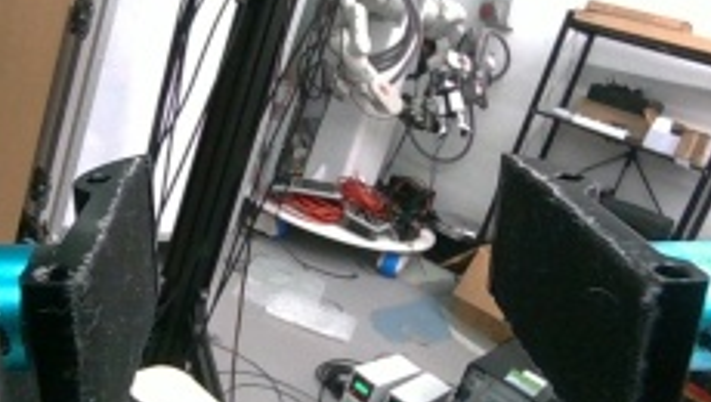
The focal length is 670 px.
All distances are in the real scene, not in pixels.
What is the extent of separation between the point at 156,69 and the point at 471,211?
2.086 metres

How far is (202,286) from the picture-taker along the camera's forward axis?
52.81 inches

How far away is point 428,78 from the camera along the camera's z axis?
3.020 metres

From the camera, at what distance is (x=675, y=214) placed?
3062 millimetres

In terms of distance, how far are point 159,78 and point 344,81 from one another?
47.31 inches

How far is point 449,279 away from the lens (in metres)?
3.180

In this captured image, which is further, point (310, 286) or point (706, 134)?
point (706, 134)

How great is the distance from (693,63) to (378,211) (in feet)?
4.439

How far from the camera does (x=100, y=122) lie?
1.717m

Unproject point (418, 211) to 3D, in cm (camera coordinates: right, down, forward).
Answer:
(28.3, 4.8, 325.3)

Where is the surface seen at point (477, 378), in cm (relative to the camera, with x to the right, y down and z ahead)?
(25.1, 37.7, 149.8)

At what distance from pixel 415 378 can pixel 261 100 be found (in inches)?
35.52

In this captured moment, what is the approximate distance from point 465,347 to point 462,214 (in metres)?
1.102

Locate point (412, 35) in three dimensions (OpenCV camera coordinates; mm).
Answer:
(234, -708, 2907)

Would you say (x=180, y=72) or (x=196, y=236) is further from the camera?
(x=196, y=236)

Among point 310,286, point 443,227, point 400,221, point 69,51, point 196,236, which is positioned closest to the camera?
point 196,236

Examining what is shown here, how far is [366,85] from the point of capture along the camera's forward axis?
2748 millimetres

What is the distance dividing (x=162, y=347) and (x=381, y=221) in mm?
1680

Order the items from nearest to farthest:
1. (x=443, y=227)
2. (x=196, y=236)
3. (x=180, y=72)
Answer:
(x=180, y=72) → (x=196, y=236) → (x=443, y=227)

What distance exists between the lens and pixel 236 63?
1229 mm

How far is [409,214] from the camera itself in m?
3.168

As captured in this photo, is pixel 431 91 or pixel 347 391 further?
pixel 431 91

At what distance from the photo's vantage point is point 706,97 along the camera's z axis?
2969 mm
